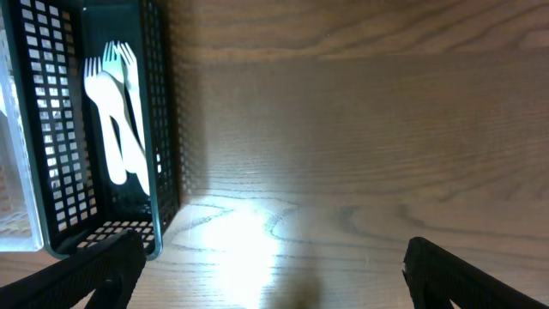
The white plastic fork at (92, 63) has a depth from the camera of 33.1 centimetres.
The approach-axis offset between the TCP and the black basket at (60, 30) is 25.7 centimetres.
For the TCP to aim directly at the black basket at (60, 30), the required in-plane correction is 23.3 centimetres left and 6.8 centimetres up.
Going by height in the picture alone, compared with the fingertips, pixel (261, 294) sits lower.
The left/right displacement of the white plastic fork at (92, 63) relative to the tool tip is 21.7 centimetres left.
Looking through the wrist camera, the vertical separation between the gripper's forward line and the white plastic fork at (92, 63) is 3.1 centimetres up.
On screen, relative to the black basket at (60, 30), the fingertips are lower.
